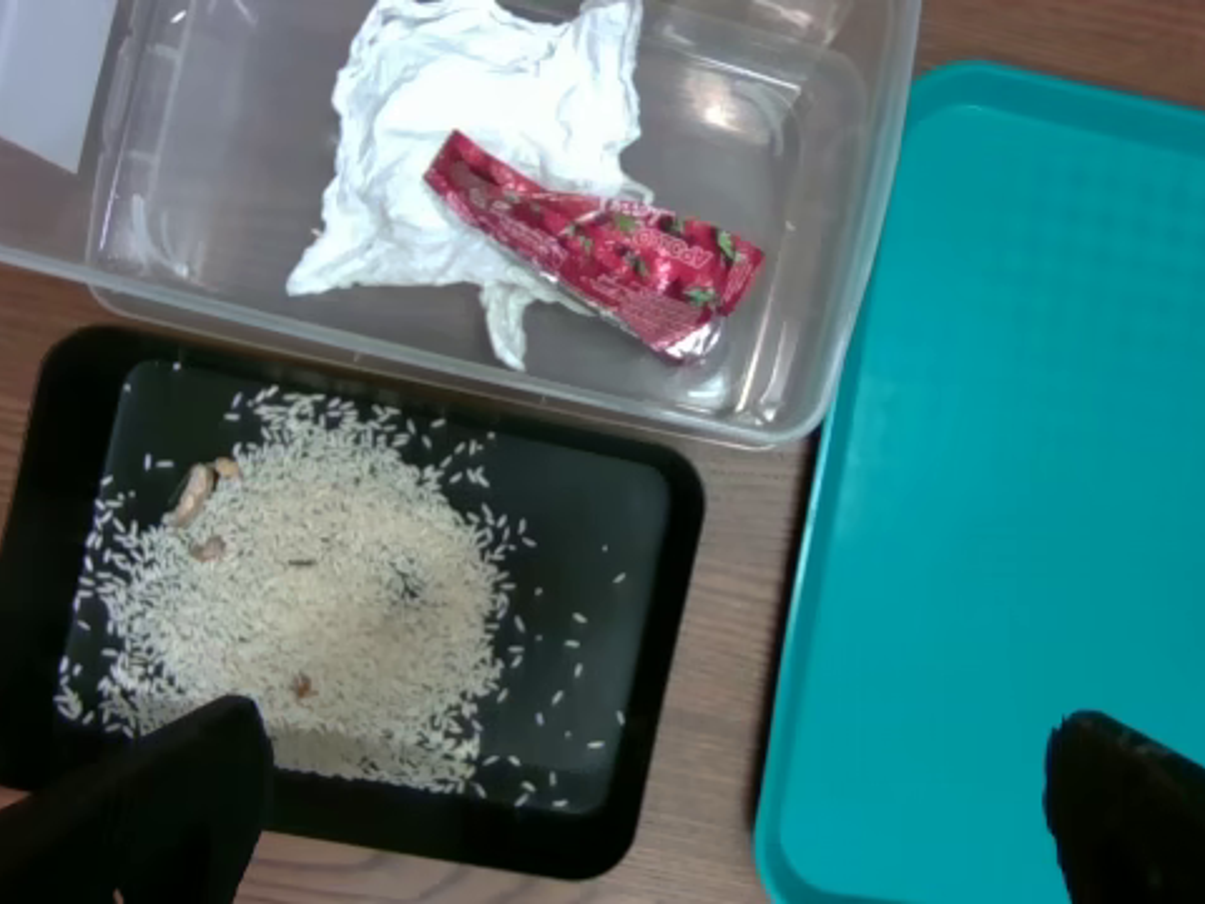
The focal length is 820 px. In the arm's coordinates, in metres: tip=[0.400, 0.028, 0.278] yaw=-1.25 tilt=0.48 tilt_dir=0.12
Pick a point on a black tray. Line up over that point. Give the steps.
Black tray: at (606, 490)
Spot straight below the gripper: (595, 535)
Error right in the picture ≈ 0.004 m
Error up in the picture ≈ 0.021 m
Picture right, in the arm's axes = (cos(yaw), sin(yaw)) = (cos(-1.25), sin(-1.25)) = (0.315, -0.949)
Picture up, in the arm's axes = (-sin(yaw), cos(yaw)) = (0.949, 0.315)
Move = error right · picture right + error up · picture up = 0.004 · (0.315, -0.949) + 0.021 · (0.949, 0.315) = (0.021, 0.003) m
Target = tip + move = (0.400, 0.028) + (0.021, 0.003) = (0.421, 0.031) m
Distance to move = √(0.021² + 0.003²) = 0.021 m
Lined up before the move (within 0.02 m)? 0.021 ≥ 0.02, so no
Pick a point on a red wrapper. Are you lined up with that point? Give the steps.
Red wrapper: at (656, 267)
Spot straight below the gripper: (595, 535)
Error right in the picture ≈ 0.022 m
Error up in the picture ≈ 0.115 m
Picture right, in the arm's axes = (cos(yaw), sin(yaw)) = (cos(-1.25), sin(-1.25)) = (0.315, -0.949)
Picture up, in the arm's axes = (-sin(yaw), cos(yaw)) = (0.949, 0.315)
Move = error right · picture right + error up · picture up = 0.022 · (0.315, -0.949) + 0.115 · (0.949, 0.315) = (0.116, 0.015) m
Target = tip + move = (0.400, 0.028) + (0.116, 0.015) = (0.516, 0.043) m
Distance to move = √(0.116² + 0.015²) = 0.117 m
Lined up (within 0.02 m)? 0.117 ≥ 0.02, so no
